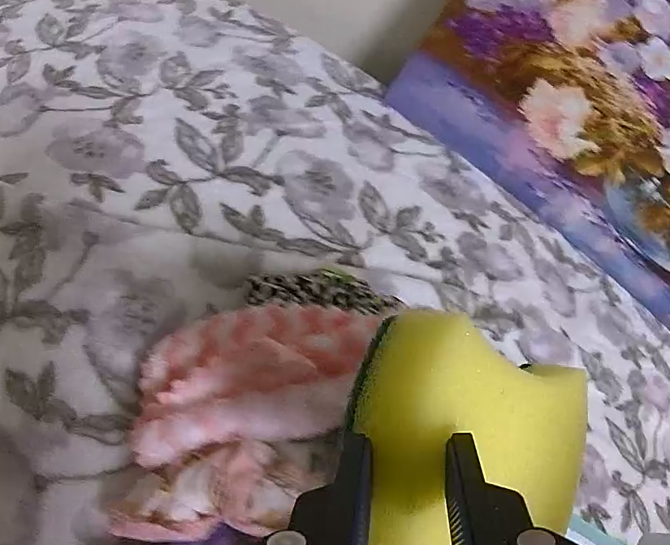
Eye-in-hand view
Prompt: Find the depth of the spot at pixel (559, 482).
Response: 148 mm

Prompt: Can you tell me which is farther away, the spot at pixel (22, 333) or the spot at pixel (635, 6)?
Response: The spot at pixel (635, 6)

Prompt: I need to know which of the spot at pixel (668, 100) and the spot at pixel (563, 407) is farther from the camera.
Response: The spot at pixel (668, 100)

Prompt: Work out how far the spot at pixel (613, 229) is from the camera's viewpoint.
Response: 457 mm

Prompt: The spot at pixel (654, 166) — depth?
Response: 407 mm

